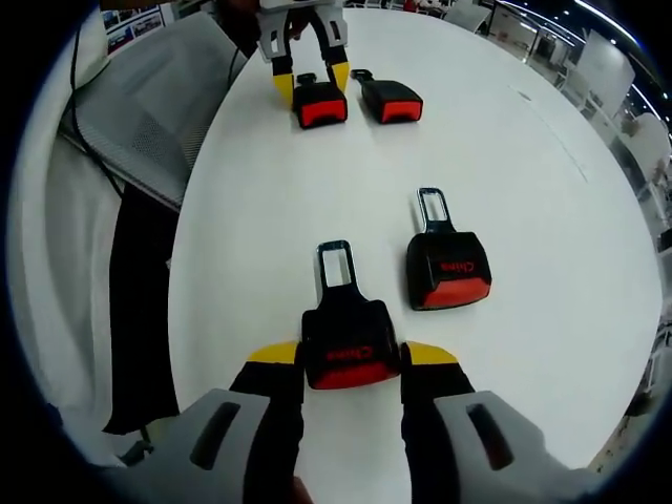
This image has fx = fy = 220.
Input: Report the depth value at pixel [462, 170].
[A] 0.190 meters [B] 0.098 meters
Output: [A] 0.190 meters
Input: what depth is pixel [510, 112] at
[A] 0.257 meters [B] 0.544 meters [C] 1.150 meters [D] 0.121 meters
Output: [A] 0.257 meters
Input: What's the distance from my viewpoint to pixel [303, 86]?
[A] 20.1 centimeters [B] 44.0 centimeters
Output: [A] 20.1 centimeters
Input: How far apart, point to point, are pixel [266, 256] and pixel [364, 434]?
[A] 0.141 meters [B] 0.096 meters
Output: [A] 0.141 meters
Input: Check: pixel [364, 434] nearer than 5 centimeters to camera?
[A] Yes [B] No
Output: [B] No
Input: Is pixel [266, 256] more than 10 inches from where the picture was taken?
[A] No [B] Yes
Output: [A] No
